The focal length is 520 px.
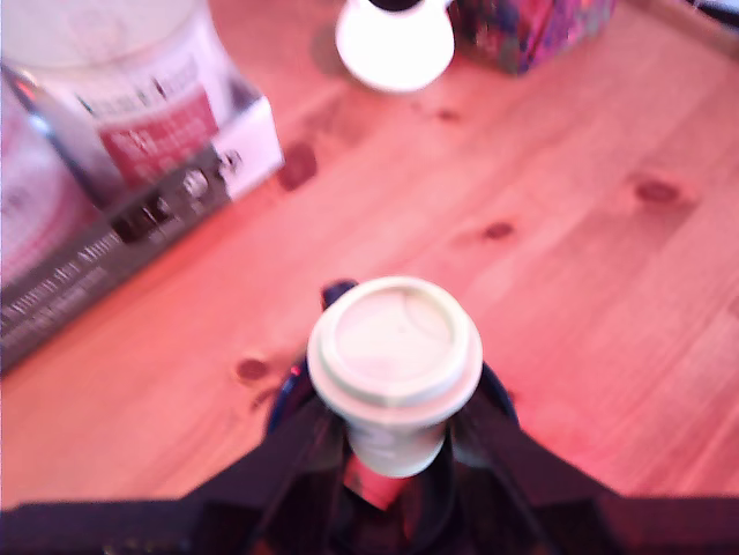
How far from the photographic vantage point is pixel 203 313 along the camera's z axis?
0.953 feet

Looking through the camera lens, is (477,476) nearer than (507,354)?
Yes

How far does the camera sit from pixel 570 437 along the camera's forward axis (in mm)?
261

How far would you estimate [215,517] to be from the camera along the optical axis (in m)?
0.06

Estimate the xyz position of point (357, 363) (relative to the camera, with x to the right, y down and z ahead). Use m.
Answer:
(-0.002, 0.017, 0.104)

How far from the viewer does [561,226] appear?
323 millimetres

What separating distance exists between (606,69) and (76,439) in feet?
1.37

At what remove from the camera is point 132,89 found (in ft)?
0.76

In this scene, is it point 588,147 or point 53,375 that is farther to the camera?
point 588,147

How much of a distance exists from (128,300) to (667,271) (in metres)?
0.31

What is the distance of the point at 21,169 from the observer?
220mm

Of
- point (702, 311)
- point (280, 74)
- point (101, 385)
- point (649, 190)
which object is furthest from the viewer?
point (280, 74)

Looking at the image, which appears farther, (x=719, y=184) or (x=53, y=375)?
(x=719, y=184)

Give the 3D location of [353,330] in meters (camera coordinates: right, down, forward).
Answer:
(-0.003, 0.011, 0.110)

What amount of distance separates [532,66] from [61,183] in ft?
1.04

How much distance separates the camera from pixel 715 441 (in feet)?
0.85

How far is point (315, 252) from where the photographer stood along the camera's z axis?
0.31 m

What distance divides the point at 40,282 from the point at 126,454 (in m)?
0.09

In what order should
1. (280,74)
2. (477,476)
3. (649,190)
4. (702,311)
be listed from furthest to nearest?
(280,74) → (649,190) → (702,311) → (477,476)

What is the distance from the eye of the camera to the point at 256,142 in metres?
0.31

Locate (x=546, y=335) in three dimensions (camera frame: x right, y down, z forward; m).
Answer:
(0.097, 0.032, 0.287)

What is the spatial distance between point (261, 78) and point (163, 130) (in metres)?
0.15

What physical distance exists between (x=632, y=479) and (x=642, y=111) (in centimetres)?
25.3
